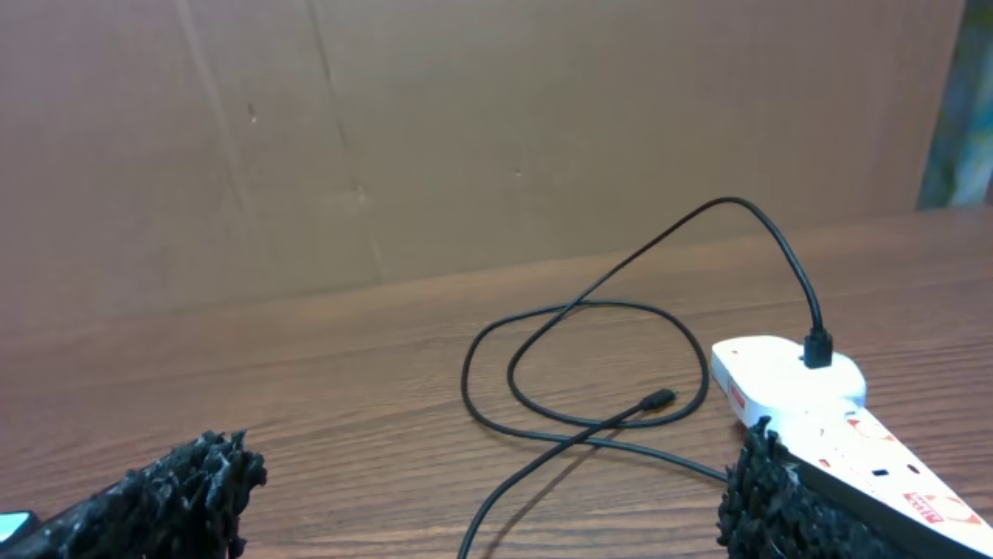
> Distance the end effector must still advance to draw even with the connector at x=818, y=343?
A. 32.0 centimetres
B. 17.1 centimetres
B. 17.1 centimetres
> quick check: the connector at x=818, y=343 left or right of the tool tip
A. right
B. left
A. right
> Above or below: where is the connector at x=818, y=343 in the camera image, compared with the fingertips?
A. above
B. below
A. above
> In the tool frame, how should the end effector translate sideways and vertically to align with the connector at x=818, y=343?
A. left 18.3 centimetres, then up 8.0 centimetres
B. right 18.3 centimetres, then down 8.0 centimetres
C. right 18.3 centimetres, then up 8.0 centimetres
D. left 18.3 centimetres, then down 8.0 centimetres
B. right 18.3 centimetres, then down 8.0 centimetres
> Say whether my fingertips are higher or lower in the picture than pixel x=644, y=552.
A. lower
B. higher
B. higher
